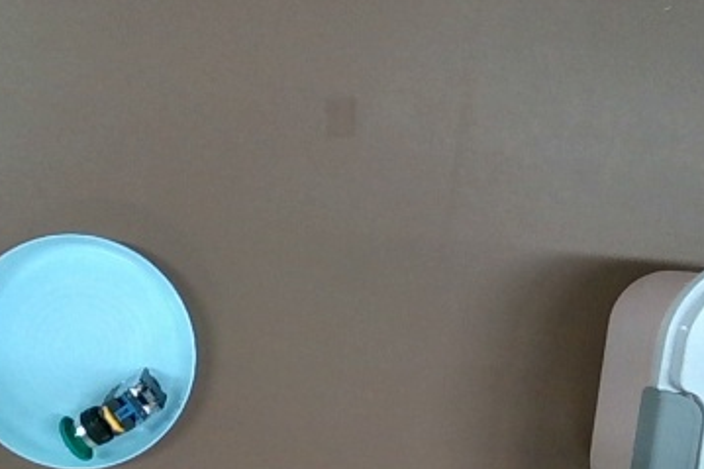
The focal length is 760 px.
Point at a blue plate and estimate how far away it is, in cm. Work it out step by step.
Pixel: (69, 312)
Edge pixels: (74, 236), (74, 468)
Span in the image = 468 - 236 = 232 px
Real span ≈ 18.0 cm
Depth = focal length · real span / span in the image = 760 · 18.0 / 232 = 59.0 cm
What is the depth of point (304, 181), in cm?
58.4
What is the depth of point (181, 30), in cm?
56.7
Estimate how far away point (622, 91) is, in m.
0.580
